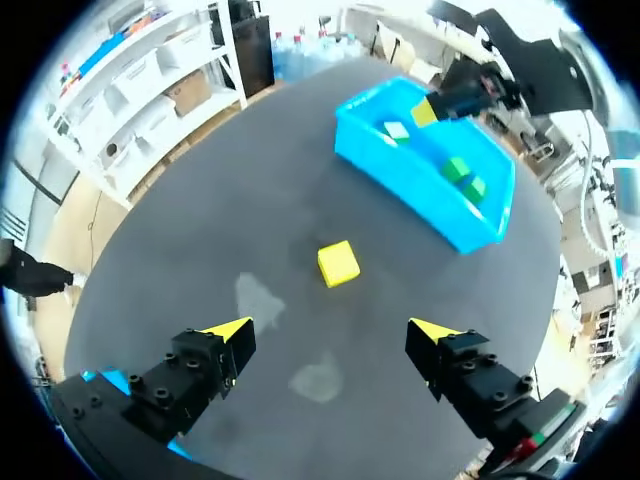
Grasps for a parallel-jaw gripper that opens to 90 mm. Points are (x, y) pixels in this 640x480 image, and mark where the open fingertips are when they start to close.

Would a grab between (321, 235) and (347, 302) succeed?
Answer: Yes

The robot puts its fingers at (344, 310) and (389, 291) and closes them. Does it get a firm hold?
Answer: No

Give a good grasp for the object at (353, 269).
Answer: [[311, 276], [358, 258]]

